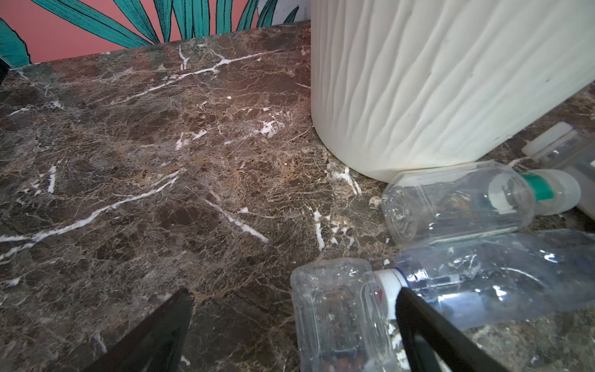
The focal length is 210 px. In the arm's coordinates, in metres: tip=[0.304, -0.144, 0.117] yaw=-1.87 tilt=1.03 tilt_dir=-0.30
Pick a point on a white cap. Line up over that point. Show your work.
White cap: pixel (391, 281)
Going straight down, the gripper lands at: (290, 309)
Error right in the picture: about 0.075 m
Error up in the picture: about 0.015 m
Picture right, in the arm's axes = (cos(yaw), sin(yaw)) = (cos(-1.87), sin(-1.87)) = (-0.295, -0.956)
Picture up, in the arm's axes = (-sin(yaw), cos(yaw)) = (0.956, -0.295)
Move = error right * picture right + error up * picture up = 0.075 * (-0.295, -0.956) + 0.015 * (0.956, -0.295) = (-0.008, -0.076) m
New position = tip + move = (0.304, -0.144) + (-0.008, -0.076) = (0.296, -0.220) m
Length of the move = sqrt((-0.008)^2 + (-0.076)^2) = 0.076 m
Already lined up (within 0.02 m)? 0.076 >= 0.02, so no
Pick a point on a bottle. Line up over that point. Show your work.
Bottle: pixel (469, 200)
Going straight down, the gripper lands at: (290, 309)
Error right in the picture: about 0.145 m
Error up in the picture: about 0.068 m
Picture right, in the arm's axes = (cos(yaw), sin(yaw)) = (cos(-1.87), sin(-1.87)) = (-0.295, -0.956)
Picture up, in the arm's axes = (-sin(yaw), cos(yaw)) = (0.956, -0.295)
Move = error right * picture right + error up * picture up = 0.145 * (-0.295, -0.956) + 0.068 * (0.956, -0.295) = (0.022, -0.159) m
New position = tip + move = (0.304, -0.144) + (0.022, -0.159) = (0.326, -0.303) m
Length of the move = sqrt(0.022^2 + (-0.159)^2) = 0.161 m
Already lined up (within 0.02 m)? 0.161 >= 0.02, so no
